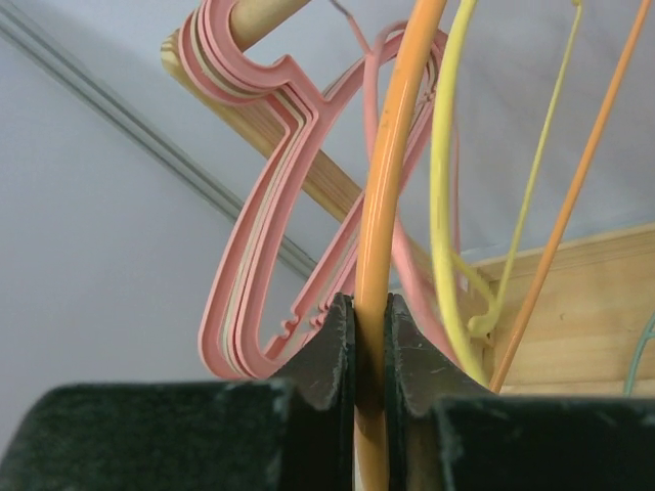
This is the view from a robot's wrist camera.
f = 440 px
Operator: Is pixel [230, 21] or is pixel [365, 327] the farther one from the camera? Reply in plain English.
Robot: I think pixel [230, 21].
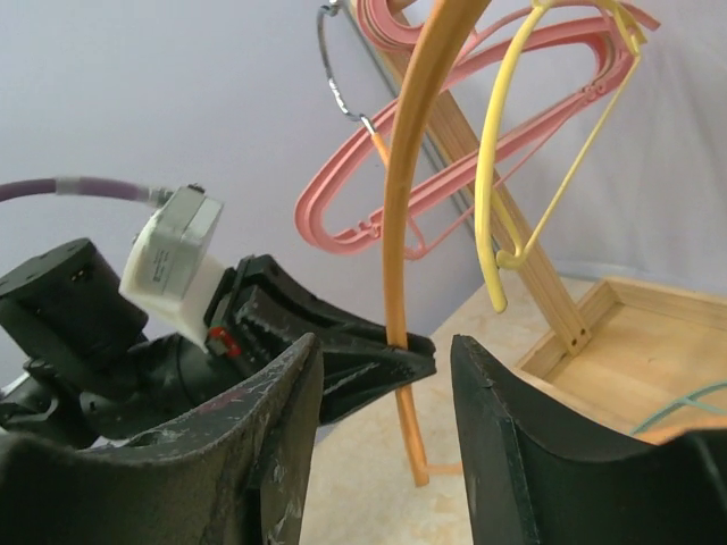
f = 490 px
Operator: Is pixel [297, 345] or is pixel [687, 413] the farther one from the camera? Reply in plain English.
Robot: I think pixel [687, 413].
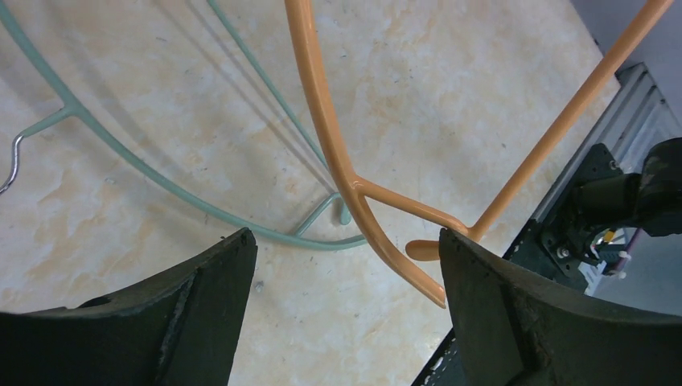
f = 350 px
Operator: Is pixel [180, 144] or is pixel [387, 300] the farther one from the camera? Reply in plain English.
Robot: I think pixel [387, 300].
